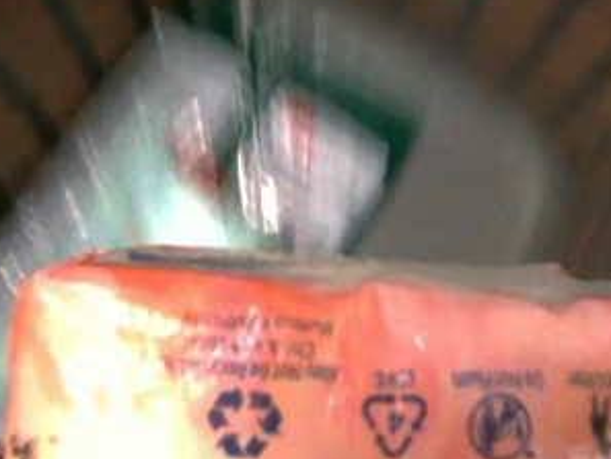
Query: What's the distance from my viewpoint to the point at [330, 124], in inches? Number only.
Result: 12.9
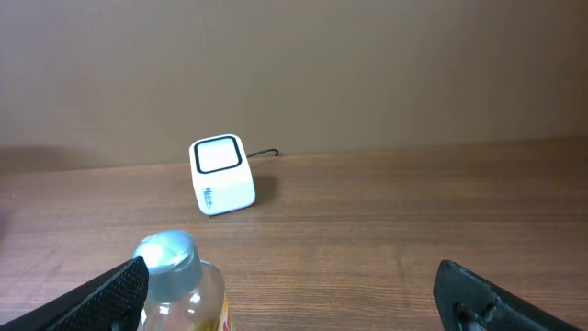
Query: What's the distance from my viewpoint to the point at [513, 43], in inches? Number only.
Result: 19.9
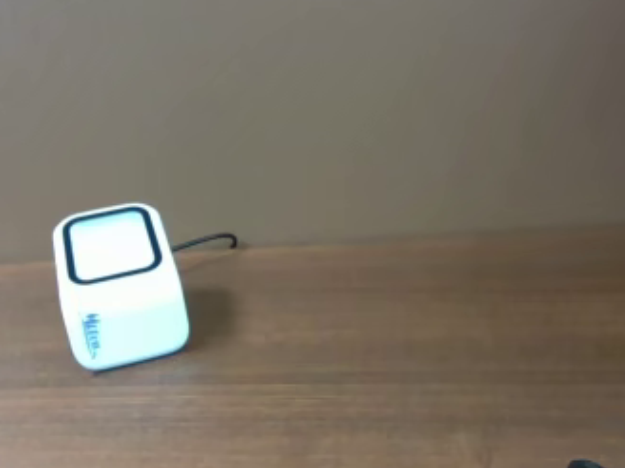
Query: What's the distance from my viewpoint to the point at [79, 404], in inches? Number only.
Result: 16.4
